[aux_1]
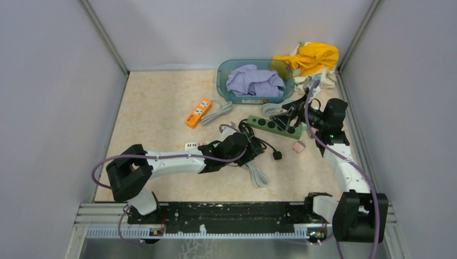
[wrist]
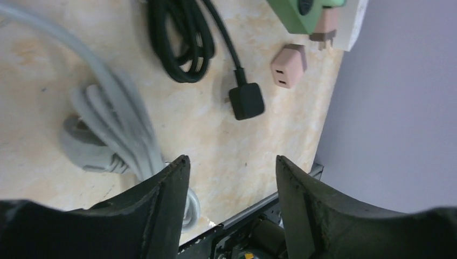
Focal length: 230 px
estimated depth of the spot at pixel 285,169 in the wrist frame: 11.8cm
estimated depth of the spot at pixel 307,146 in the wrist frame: 50.1cm
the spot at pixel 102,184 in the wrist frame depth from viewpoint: 18.3cm
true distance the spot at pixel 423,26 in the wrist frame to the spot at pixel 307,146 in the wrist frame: 33.4cm
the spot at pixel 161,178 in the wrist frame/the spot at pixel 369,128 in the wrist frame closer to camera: The spot at pixel 161,178 in the wrist frame
